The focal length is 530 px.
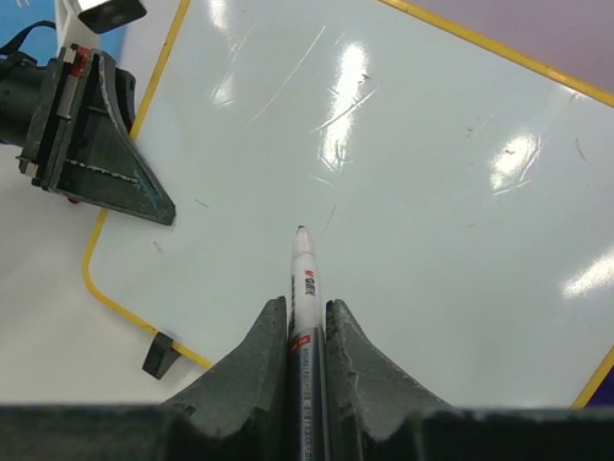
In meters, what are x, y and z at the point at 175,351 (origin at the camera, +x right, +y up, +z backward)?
(-0.099, -0.092, -0.400)

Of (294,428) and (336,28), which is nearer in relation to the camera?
(294,428)

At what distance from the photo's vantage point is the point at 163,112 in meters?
0.380

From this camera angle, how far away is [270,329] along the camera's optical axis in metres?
0.116

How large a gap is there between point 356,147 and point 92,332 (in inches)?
9.91

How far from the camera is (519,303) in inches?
12.20

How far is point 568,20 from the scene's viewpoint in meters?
0.572

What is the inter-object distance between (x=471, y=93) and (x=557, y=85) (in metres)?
0.046

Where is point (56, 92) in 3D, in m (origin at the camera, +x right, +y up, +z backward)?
(-0.162, 0.089, -0.347)

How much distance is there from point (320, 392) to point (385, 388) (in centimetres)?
2.7

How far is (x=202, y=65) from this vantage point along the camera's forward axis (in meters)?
0.366

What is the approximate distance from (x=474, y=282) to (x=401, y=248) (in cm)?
4.9

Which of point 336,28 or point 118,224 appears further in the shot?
point 118,224

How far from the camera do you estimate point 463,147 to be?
0.314 meters

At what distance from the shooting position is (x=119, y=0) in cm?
35.9

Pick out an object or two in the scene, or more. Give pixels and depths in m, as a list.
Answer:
- slim white marker pen (304,309): 0.141 m

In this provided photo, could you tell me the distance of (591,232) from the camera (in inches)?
11.58

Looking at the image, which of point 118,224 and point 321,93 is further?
point 118,224
